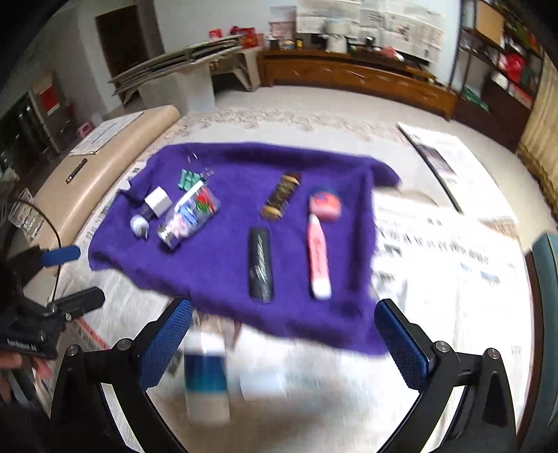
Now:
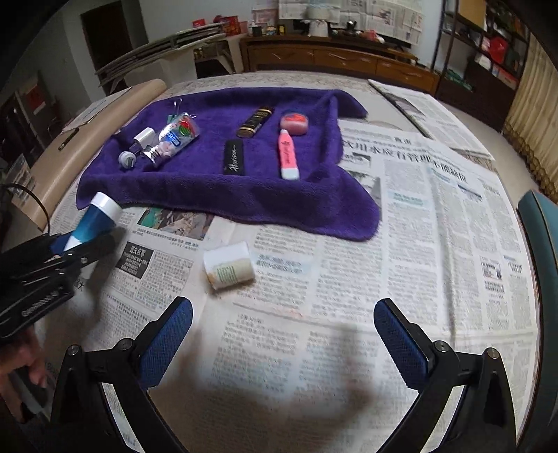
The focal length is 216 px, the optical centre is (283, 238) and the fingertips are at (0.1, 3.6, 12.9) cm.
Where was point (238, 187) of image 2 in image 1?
[270, 320]
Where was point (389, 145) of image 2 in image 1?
[420, 231]
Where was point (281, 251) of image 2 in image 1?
[309, 369]
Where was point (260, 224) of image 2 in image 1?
[289, 338]
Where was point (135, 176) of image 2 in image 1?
[152, 268]
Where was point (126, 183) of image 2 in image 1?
[143, 275]
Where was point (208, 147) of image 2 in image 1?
[230, 228]
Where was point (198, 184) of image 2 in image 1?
[227, 306]
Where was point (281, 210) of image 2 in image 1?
[311, 334]
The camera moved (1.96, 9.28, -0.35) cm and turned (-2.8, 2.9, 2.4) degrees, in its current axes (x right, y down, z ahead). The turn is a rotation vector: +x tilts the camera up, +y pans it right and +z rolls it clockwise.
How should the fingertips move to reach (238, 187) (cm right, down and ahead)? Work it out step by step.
In image 1: (270, 320)
Lens distortion: small
Corrected for the turn = (270, 320) rotated by (2.8, -2.9, -2.4) degrees = (262, 309)
Disparity in y = 309 − 187 = 122 px
Pixels from centre = 309 − 238 = 71 px
Depth = (focal length × move down − pixels from centre × move ahead) ÷ disparity = (216 × 9.28 − 71 × (-0.35)) ÷ 122 = (2004.48 − (-24.85)) ÷ 122 = 2029.33 ÷ 122 = 16.6 cm
Right of the camera ≈ -3.6 cm
Down from the camera ≈ -4.0 cm
From the fingertips = (right, down, depth) − fingertips = (-3.6, -4.0, 16.6) − (0.1, 3.6, 12.9) = (-3.7, -7.6, 3.7) cm
Between the fingers? no
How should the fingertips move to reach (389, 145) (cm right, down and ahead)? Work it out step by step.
In image 1: (420, 231)
Lens distortion: too large to triangulate
Depth ≈ 23.4 cm
Right of the camera ≈ 13.6 cm
Down from the camera ≈ -11.8 cm
From the fingertips = (right, down, depth) − fingertips = (13.6, -11.8, 23.4) − (0.1, 3.6, 12.9) = (13.5, -15.4, 10.5) cm
Between the fingers? no
